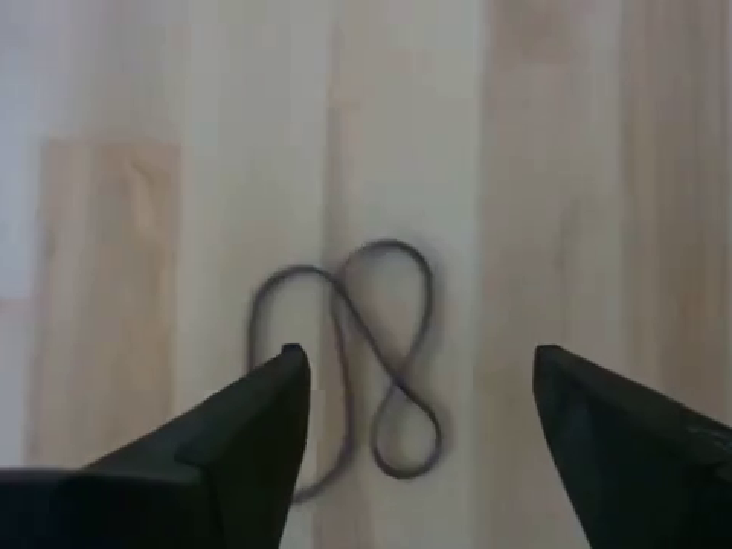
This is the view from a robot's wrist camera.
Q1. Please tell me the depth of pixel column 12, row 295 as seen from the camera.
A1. Close to 15.1 cm.

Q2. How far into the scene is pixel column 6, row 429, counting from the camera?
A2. 14.9 cm or so.

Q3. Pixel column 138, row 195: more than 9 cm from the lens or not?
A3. yes

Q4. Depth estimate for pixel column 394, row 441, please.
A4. Maybe 14.8 cm.

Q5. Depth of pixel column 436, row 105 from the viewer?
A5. Around 15.2 cm.

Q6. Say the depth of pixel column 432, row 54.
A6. It's roughly 15.2 cm from the lens.

